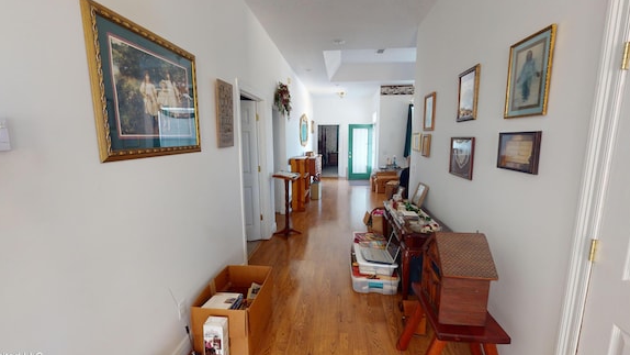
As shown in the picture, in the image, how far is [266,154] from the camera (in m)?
3.80

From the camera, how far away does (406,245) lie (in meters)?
2.19

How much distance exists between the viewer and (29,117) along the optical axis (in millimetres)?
897

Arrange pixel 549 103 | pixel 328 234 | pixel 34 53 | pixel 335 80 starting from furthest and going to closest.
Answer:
1. pixel 335 80
2. pixel 328 234
3. pixel 549 103
4. pixel 34 53

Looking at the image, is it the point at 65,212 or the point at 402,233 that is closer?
the point at 65,212

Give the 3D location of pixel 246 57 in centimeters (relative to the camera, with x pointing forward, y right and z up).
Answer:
(285, -74, 129)

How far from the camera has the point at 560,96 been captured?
1.20m

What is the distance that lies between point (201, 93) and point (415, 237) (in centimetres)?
201

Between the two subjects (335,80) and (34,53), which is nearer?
(34,53)

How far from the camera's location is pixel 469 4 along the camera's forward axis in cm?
201

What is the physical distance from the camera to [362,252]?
273 centimetres

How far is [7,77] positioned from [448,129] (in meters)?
2.70

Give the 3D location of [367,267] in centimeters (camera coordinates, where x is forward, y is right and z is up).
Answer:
(259, 51, -89)

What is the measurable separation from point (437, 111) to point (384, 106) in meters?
4.98

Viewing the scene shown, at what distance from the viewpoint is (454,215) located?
2260mm

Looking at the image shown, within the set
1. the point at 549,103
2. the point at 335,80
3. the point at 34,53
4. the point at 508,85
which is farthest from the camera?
the point at 335,80

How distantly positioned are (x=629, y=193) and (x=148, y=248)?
2109 mm

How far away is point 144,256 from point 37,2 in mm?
1155

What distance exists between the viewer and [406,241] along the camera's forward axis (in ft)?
7.15

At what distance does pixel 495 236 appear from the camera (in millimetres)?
1665

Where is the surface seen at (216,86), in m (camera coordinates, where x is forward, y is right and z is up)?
(2.17, -0.81, 0.75)

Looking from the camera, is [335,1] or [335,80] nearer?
[335,1]

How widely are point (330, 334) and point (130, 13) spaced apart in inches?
94.9
